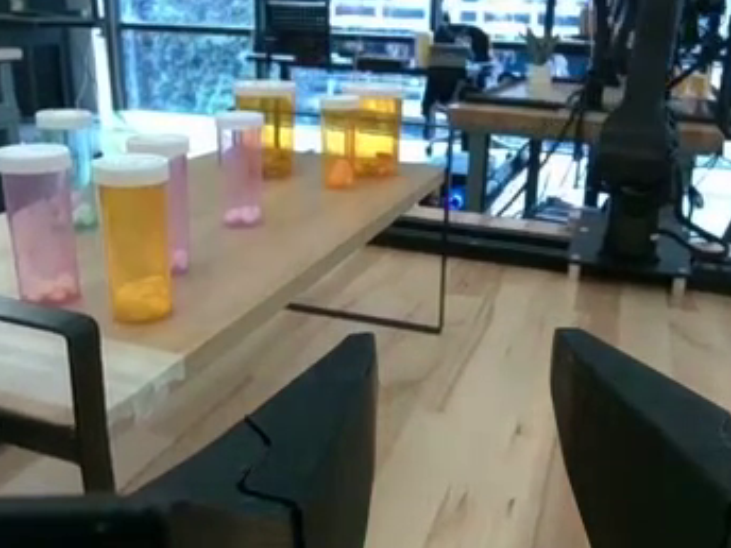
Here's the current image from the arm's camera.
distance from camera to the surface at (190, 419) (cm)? 47
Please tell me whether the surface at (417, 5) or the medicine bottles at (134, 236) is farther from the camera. surface at (417, 5)
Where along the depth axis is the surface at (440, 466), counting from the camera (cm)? 42
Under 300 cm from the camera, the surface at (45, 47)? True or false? false
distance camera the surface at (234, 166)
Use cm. 38
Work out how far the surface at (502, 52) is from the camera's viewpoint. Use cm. 363
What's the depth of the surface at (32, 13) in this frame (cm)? 378
